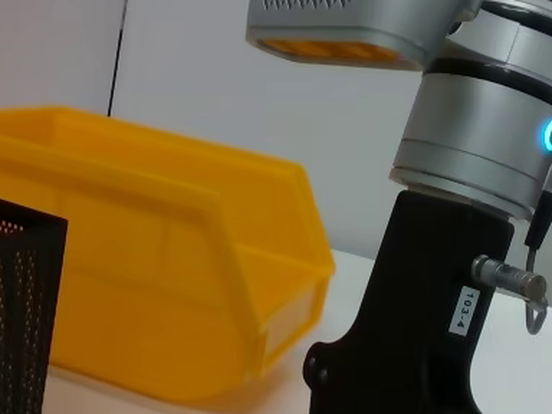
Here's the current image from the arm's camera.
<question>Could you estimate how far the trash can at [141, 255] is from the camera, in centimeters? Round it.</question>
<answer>The trash can at [141, 255] is at a depth of 45 cm.</answer>
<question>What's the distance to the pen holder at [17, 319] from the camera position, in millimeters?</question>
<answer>The camera is separated from the pen holder at [17, 319] by 357 mm.</answer>
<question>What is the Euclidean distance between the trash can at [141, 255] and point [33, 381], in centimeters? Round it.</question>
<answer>The real-world distance between the trash can at [141, 255] and point [33, 381] is approximately 10 cm.</answer>
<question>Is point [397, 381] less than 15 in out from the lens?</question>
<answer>Yes.</answer>
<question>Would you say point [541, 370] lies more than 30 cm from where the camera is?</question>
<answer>Yes.</answer>
